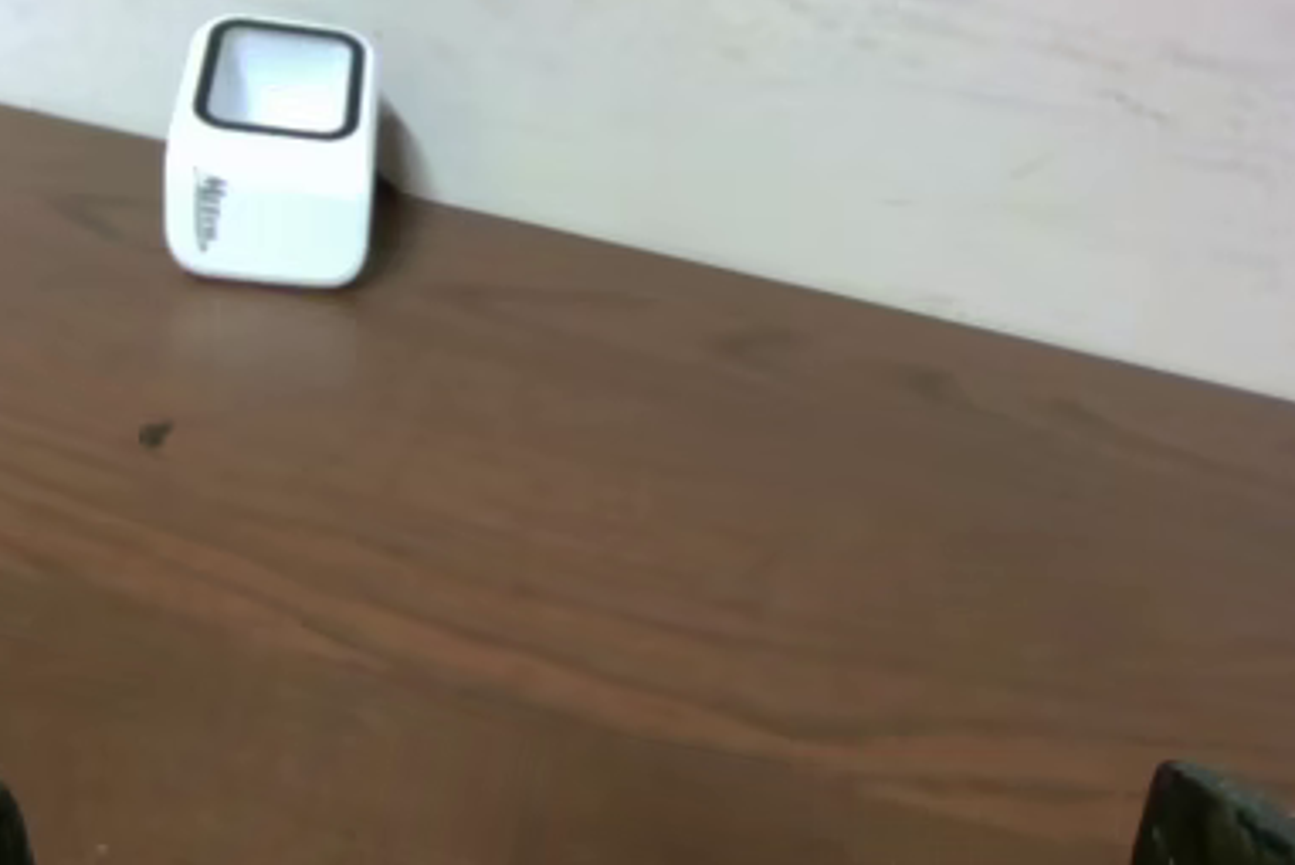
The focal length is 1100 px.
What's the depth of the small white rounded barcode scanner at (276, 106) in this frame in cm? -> 49.2
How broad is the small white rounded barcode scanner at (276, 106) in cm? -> 8.6
